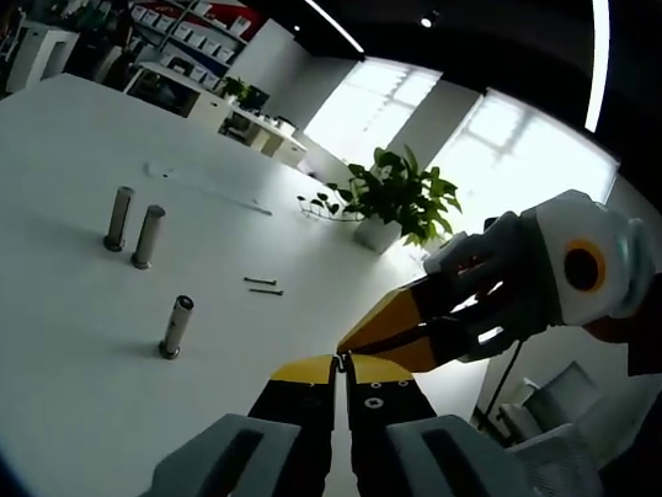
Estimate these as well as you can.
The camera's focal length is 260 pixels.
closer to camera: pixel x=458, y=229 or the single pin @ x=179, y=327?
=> single pin @ x=179, y=327
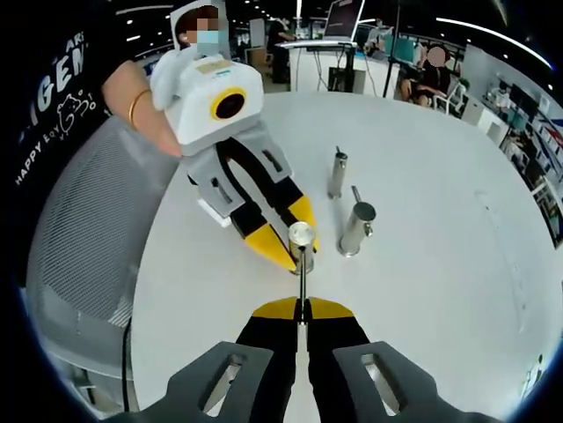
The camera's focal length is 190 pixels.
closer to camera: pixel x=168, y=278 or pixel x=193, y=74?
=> pixel x=193, y=74
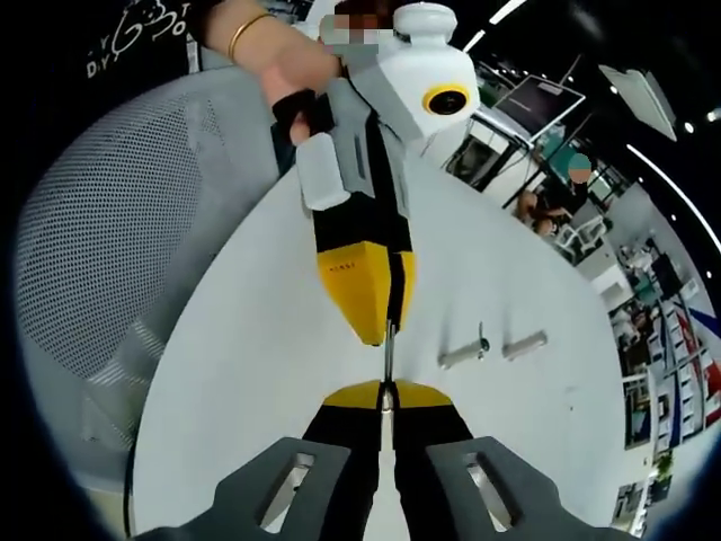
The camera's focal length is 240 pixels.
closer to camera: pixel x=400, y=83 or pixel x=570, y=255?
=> pixel x=400, y=83
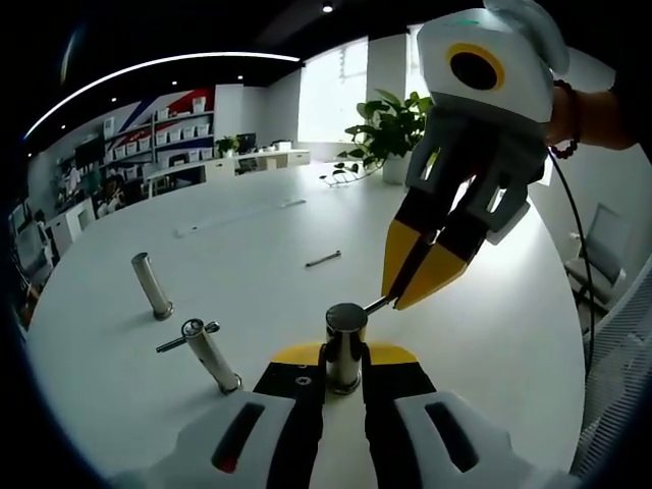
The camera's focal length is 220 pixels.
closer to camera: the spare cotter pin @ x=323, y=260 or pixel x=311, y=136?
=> spare cotter pin @ x=323, y=260
